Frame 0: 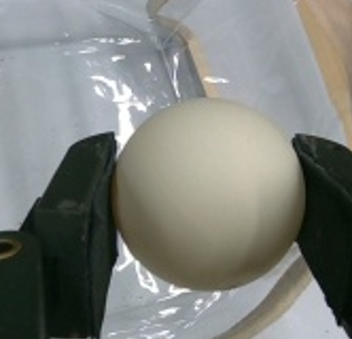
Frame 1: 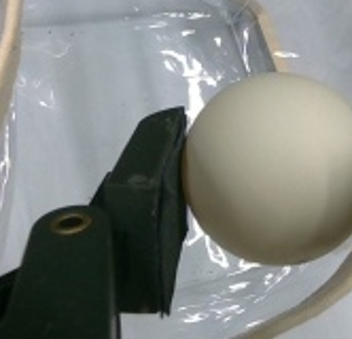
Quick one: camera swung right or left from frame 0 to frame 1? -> left
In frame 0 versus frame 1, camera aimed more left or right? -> right
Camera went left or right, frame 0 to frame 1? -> left
